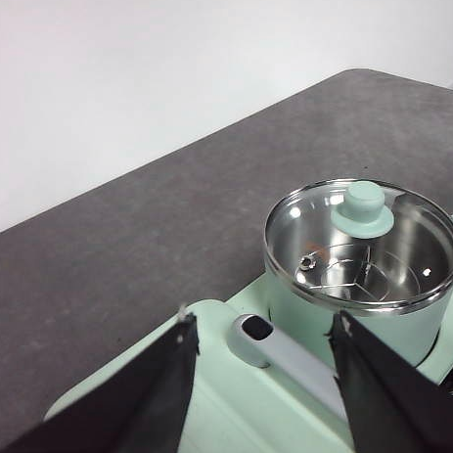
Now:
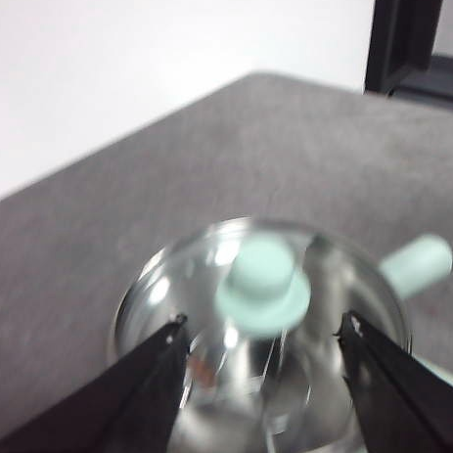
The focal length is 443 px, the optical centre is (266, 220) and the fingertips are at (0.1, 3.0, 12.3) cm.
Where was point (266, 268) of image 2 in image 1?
[367, 198]
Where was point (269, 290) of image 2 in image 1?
[368, 212]
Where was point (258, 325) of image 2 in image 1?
[359, 234]
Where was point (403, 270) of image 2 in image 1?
out of view
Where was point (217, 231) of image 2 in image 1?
[329, 184]
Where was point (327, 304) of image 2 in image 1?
[403, 241]
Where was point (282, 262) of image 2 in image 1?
[377, 196]
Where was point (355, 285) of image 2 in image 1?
[427, 227]
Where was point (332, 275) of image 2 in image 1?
[409, 221]
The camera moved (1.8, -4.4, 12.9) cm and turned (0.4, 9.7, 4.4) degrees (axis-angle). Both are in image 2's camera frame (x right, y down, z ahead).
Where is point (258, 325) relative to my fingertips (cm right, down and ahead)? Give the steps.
Match in image 1: (359, 234)
Lens distortion: small
With the camera's turn undone = (359, 234) rotated by (-0.4, -9.7, -4.4) degrees = (284, 233)
Disparity in y = 233 - 325 = -92 px
Pixels from centre = 233 - 220 = 13 px
Depth = (focal length * move down - pixels from centre * move ahead) / disparity = (443 * (-4.4) - 13 * 12.9) / (-92) = (-1949.2 - 167.7) / (-92) = -2116.9 / (-92) = 23.0 cm
Right of the camera = (x - centre x) * depth / focal length = (258 - 266) * 23.0 / 443 = -0.4 cm
Down from the camera = (y - centre y) * depth / focal length = (325 - 220) * 23.0 / 443 = 5.5 cm
Offset = (right, down, depth) - fingertips = (-0.4, 5.5, 23.0) - (0.1, 3.0, 12.3) = (-0.5, 2.5, 10.7) cm
Between the fingers? no
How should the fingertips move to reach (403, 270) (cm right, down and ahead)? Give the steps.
Match in image 1: out of view, so can't triangulate
Estimated depth: about 32.0 cm
Right of the camera = (x - centre x) * depth / focal length = (403 - 266) * 32.0 / 443 = 9.9 cm
Down from the camera = (y - centre y) * depth / focal length = (270 - 220) * 32.0 / 443 = 3.6 cm
Offset = (right, down, depth) - fingertips = (9.9, 3.6, 32.0) - (0.1, 3.0, 12.3) = (9.8, 0.6, 19.7) cm
Between the fingers? no
